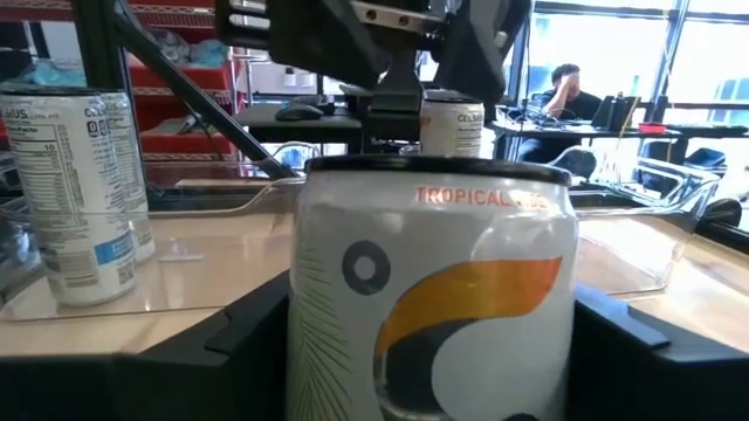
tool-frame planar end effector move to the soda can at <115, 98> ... 22 cm to the left; 3 cm up
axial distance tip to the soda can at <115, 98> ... 21 cm
